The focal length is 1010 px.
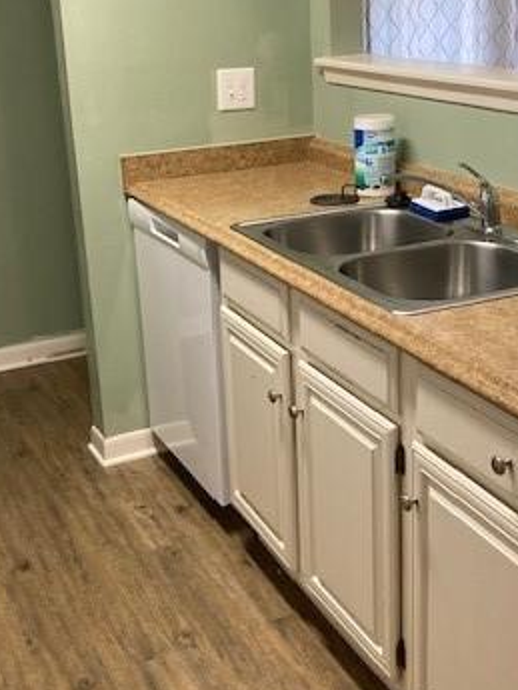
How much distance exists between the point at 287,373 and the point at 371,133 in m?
0.72

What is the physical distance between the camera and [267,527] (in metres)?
2.46

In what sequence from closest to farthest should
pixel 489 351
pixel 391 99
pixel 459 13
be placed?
pixel 489 351 → pixel 391 99 → pixel 459 13

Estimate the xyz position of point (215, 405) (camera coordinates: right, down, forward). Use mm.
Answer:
(-111, 151, 2600)

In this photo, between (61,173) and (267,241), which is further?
(61,173)

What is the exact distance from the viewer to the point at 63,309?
159 inches

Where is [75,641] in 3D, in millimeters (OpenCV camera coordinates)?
(-421, 677, 2397)

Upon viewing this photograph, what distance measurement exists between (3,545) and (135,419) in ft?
1.95

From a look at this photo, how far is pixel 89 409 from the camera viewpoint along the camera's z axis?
142 inches

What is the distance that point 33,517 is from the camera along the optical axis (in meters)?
2.93

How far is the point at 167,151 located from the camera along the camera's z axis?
2964 millimetres

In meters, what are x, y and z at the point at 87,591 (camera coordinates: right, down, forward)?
(-0.43, 0.61, 2.58)

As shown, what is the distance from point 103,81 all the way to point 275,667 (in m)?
1.63

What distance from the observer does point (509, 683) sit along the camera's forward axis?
160 cm

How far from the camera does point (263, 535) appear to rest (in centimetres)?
248

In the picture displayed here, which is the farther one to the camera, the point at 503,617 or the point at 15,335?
the point at 15,335

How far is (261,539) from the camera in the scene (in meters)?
2.60

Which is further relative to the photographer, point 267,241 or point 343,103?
point 343,103

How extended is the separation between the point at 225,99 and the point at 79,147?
18.1 inches

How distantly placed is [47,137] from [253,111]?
1.12 metres

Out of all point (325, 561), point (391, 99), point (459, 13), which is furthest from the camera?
point (459, 13)

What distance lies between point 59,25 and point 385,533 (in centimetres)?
172

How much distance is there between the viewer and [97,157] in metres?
2.90
